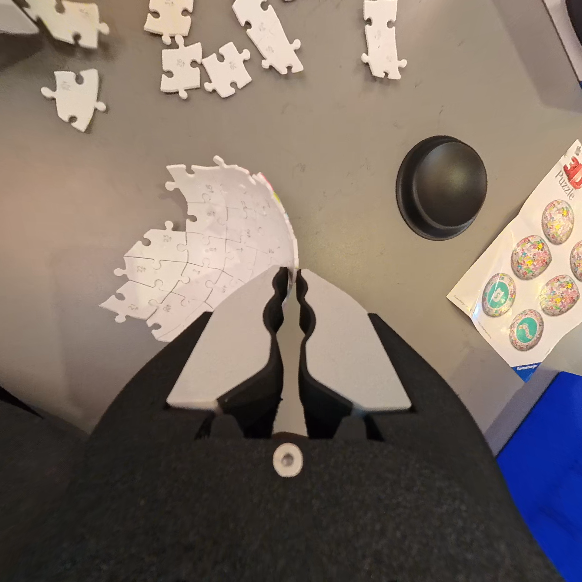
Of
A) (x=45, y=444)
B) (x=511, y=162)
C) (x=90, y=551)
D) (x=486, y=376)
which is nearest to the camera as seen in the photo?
(x=90, y=551)

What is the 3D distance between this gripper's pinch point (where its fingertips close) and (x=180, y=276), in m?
0.09

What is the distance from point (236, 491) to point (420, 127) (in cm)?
27.7

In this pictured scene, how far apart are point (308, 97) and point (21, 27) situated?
177 mm

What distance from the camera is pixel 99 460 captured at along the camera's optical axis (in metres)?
0.05

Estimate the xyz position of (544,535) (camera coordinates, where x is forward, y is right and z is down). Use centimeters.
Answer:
(20.8, 21.6, 20.9)

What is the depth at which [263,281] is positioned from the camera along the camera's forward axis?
11.2 centimetres

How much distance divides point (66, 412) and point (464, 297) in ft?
1.17

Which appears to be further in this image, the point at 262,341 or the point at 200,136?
the point at 200,136

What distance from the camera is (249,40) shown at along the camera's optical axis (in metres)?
0.18

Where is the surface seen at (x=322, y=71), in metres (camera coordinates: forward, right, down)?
(0.193, 0.025, -0.174)

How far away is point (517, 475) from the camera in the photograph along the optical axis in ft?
0.82

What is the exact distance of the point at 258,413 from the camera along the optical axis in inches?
2.91

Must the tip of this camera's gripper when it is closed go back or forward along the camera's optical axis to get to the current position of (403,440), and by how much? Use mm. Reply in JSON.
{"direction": "back", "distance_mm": 87}

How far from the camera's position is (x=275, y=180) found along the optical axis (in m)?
0.20

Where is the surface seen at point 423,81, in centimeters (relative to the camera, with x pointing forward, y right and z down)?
(21.0, 11.4, -18.0)

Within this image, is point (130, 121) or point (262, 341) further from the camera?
point (130, 121)

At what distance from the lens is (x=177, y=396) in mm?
64

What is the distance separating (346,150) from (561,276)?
0.27m

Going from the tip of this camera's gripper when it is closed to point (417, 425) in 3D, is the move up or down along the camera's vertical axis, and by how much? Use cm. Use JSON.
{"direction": "down", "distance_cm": 4.3}

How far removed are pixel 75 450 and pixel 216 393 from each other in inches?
7.72

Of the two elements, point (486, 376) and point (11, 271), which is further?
point (486, 376)

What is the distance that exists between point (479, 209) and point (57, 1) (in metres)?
0.34

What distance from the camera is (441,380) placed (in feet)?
0.23

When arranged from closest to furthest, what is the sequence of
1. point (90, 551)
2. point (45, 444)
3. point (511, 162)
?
point (90, 551) < point (45, 444) < point (511, 162)

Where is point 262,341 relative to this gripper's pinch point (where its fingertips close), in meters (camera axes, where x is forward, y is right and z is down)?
(-0.062, -0.009, 0.027)

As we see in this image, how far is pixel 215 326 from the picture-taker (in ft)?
0.28
